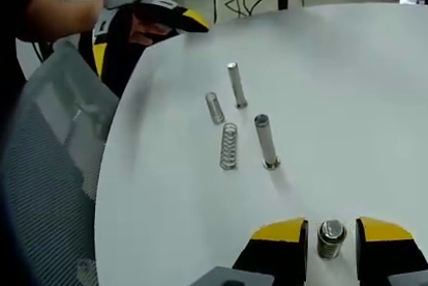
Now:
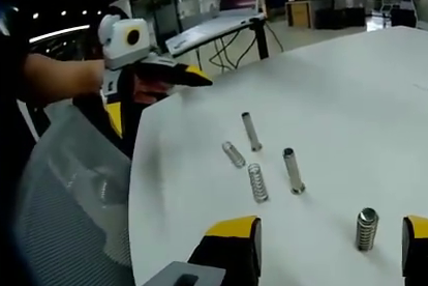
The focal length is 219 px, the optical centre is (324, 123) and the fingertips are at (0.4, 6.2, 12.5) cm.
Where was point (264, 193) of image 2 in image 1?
[233, 159]
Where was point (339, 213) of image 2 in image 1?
[311, 203]
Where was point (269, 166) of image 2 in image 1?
[248, 128]
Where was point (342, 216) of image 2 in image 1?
[314, 203]
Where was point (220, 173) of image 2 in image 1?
[197, 127]
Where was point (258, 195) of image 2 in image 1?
[226, 160]
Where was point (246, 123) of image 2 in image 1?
[233, 77]
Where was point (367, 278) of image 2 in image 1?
out of view
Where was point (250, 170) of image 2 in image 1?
[225, 130]
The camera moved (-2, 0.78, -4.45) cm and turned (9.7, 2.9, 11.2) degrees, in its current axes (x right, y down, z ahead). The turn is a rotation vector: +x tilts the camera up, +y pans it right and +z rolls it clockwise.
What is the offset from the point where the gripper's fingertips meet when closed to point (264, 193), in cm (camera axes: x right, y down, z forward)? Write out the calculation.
Same point in image 1: (233, 159)
Lens distortion: small
Corrected for the turn = (233, 159) rotated by (-9.7, -2.9, -11.2) degrees = (228, 219)
Shift in x = 228 - 264 = -36 px
Pixels from centre = 228 - 324 = -96 px
Depth = (focal length * move right - pixels from centre * move ahead) / shift = (219 * (-2) - (-96) * (-4.45)) / (-36) = (-438 - 427.2) / (-36) = -865.2 / (-36) = 24.0 cm
Right of the camera ≈ -7.1 cm
Down from the camera ≈ 8.2 cm
From the fingertips = (right, down, depth) - fingertips = (-7.1, 8.2, 24.0) - (0.4, 6.2, 12.5) = (-7.5, 2.0, 11.5) cm
Between the fingers? no
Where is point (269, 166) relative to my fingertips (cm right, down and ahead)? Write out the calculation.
Same point in image 1: (248, 128)
Lens distortion: small
Corrected for the turn = (248, 128) rotated by (-9.7, -2.9, -11.2) degrees = (240, 182)
Shift in x = 240 - 269 = -29 px
Pixels from centre = 240 - 324 = -84 px
Depth = (focal length * move right - pixels from centre * move ahead) / shift = (219 * (-2) - (-84) * (-4.45)) / (-29) = (-438 - 373.8) / (-29) = -811.8 / (-29) = 28.0 cm
Right of the camera ≈ -7.3 cm
Down from the camera ≈ 5.7 cm
From the fingertips = (right, down, depth) - fingertips = (-7.3, 5.7, 28.0) - (0.4, 6.2, 12.5) = (-7.7, -0.5, 15.5) cm
Between the fingers? no
